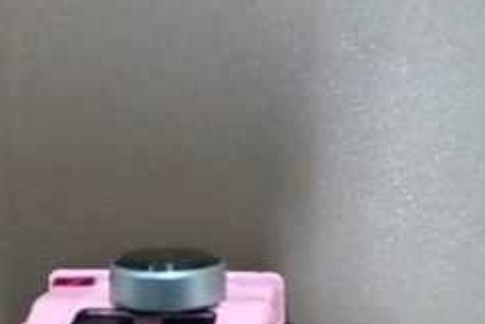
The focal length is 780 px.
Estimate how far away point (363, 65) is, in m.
0.158
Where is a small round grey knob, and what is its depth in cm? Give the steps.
Pixel: (168, 278)
Opposite edges: (109, 281), (224, 281)
Apparent span = 224 - 109 = 115 px
Actual span ≈ 1.9 cm
Depth = focal length * actual span / apparent span = 780 * 1.9 / 115 = 12.9 cm
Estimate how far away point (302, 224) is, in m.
0.163
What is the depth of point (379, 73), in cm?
15.8
